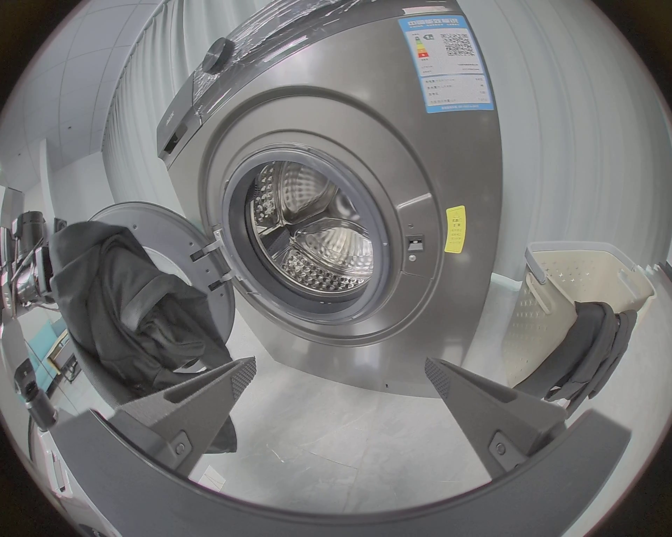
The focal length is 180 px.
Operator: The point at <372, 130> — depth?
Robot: Approx. 15.9 centimeters.
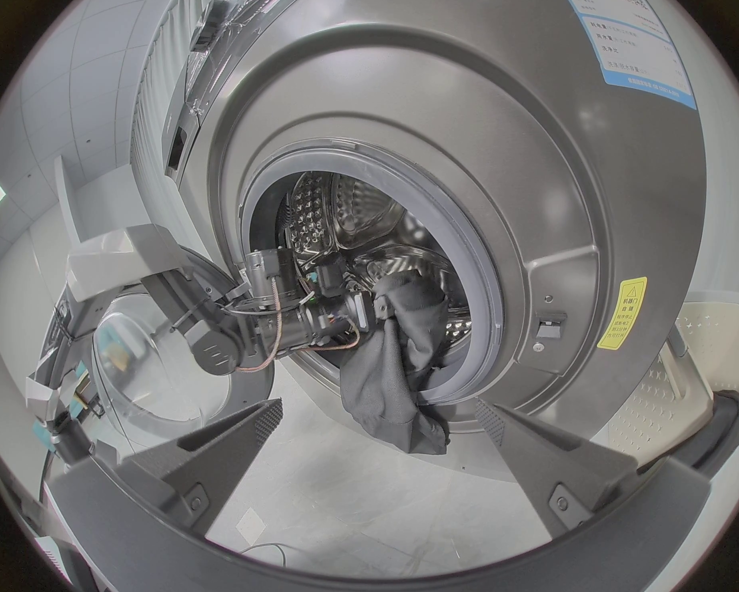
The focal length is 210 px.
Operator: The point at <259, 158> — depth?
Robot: Approx. 16.1 centimeters.
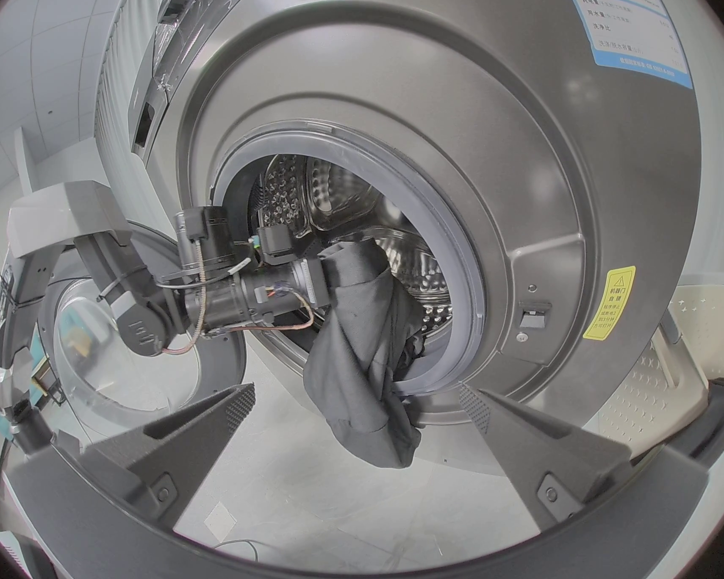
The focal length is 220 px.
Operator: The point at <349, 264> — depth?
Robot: Approx. 21.7 centimeters.
